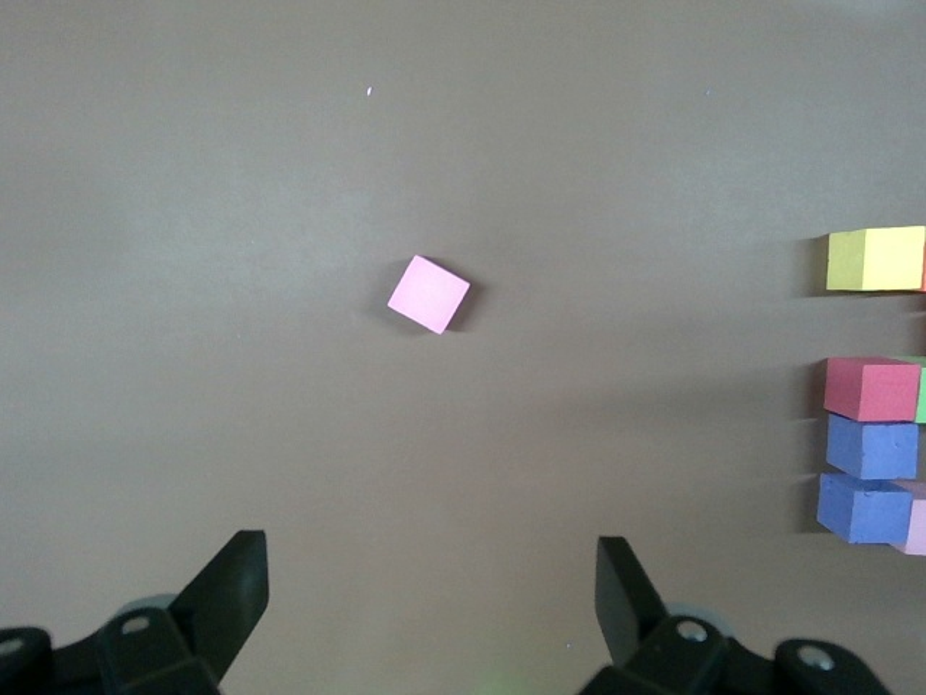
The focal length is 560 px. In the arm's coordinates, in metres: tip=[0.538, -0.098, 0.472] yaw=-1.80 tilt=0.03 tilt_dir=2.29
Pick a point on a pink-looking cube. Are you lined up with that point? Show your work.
Pink-looking cube: at (428, 293)
Going straight down, the gripper lands at: (465, 362)
Error right in the picture ≈ -0.035 m
Error up in the picture ≈ 0.079 m
Picture right, in the arm's axes = (cos(yaw), sin(yaw)) = (cos(-1.80), sin(-1.80)) = (-0.227, -0.974)
Picture up, in the arm's axes = (-sin(yaw), cos(yaw)) = (0.974, -0.227)
Move = error right * picture right + error up * picture up = -0.035 * (-0.227, -0.974) + 0.079 * (0.974, -0.227) = (0.085, 0.016) m
Target = tip + move = (0.538, -0.098) + (0.085, 0.016) = (0.623, -0.082) m
Distance to move = sqrt(0.085^2 + 0.016^2) = 0.086 m
Lined up (within 0.02 m)? 0.086 >= 0.02, so no
